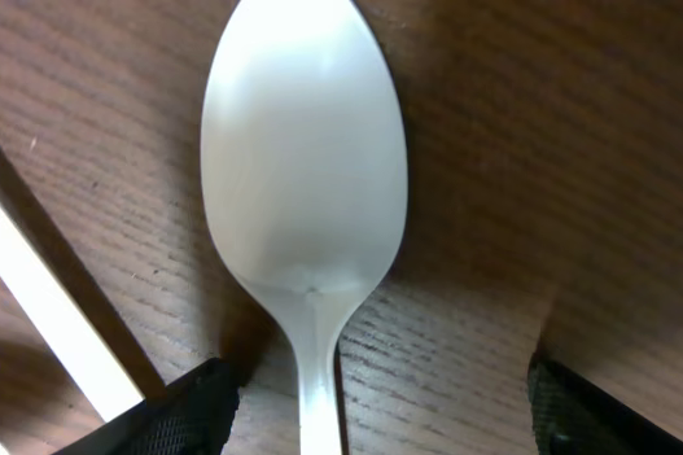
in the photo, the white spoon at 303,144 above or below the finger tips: above
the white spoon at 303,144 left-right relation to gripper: left
